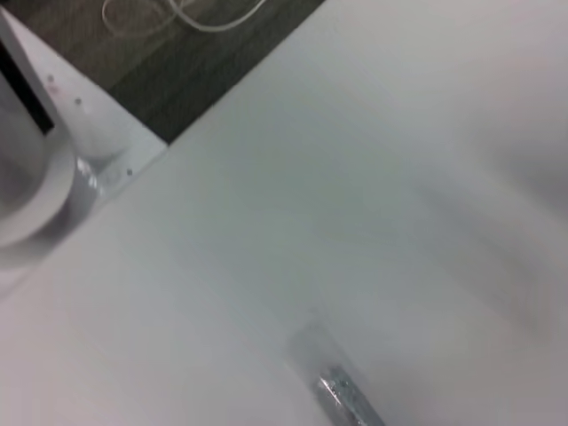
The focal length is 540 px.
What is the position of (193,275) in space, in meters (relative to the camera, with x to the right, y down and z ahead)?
(-0.040, 0.026, 0.225)

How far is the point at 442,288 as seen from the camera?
0.235 meters

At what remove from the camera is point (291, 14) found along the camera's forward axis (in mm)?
1240

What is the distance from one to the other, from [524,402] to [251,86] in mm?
184

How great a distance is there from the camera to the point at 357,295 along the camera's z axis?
0.752 feet

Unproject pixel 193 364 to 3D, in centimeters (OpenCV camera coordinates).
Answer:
(-3.8, 5.9, 21.3)

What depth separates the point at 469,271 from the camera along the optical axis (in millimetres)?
239

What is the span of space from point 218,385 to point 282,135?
11.5cm

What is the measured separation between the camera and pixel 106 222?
0.751 ft

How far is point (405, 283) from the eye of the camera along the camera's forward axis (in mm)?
234

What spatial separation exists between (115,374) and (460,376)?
138mm

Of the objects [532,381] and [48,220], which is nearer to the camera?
[532,381]

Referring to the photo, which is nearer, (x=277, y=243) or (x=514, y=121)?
(x=277, y=243)

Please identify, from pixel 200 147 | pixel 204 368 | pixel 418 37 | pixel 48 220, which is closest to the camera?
pixel 204 368

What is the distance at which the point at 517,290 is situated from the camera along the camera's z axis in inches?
9.39

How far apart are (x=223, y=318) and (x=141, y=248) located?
0.148 ft

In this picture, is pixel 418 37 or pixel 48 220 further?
pixel 48 220

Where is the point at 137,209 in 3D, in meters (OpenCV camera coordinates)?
(-0.066, -0.002, 0.232)

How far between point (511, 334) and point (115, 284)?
167 millimetres

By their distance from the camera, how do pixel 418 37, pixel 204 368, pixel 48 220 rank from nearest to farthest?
1. pixel 204 368
2. pixel 418 37
3. pixel 48 220

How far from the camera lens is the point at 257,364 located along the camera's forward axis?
21.5 centimetres

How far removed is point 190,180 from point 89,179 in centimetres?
63.5

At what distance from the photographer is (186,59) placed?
1.173 meters
